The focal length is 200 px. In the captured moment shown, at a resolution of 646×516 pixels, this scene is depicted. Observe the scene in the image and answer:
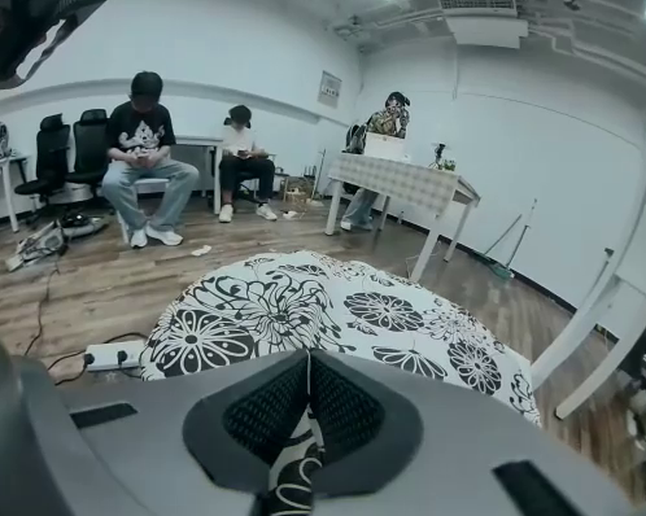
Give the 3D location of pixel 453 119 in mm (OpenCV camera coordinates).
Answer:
(1842, -1884, 2077)

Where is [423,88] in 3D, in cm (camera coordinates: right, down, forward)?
(157.0, -253.3, 219.6)

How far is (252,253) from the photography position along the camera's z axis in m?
1.25

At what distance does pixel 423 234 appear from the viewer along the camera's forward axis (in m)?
2.77

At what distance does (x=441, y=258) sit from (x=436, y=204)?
1131mm

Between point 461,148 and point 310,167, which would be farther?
point 310,167

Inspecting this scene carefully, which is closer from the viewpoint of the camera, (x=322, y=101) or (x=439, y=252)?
(x=439, y=252)

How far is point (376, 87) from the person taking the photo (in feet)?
8.86

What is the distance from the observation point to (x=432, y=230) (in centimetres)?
111.4

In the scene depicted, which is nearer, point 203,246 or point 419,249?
point 203,246

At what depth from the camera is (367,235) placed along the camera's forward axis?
2.10 meters

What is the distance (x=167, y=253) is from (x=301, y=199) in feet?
7.73

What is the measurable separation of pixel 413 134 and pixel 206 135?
9.750 feet

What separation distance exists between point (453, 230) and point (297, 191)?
2.45m

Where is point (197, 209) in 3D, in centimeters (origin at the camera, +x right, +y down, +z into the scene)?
(-139.6, -54.0, 188.6)

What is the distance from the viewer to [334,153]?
3.42 meters

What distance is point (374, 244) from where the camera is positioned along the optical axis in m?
1.88

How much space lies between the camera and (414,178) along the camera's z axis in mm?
1103

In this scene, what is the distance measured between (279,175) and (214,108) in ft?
4.18

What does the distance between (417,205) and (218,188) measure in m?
1.82

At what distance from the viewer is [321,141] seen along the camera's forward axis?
10.226 ft

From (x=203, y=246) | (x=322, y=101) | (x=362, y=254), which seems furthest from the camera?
(x=322, y=101)

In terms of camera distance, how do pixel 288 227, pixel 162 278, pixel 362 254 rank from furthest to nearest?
pixel 288 227 > pixel 362 254 > pixel 162 278
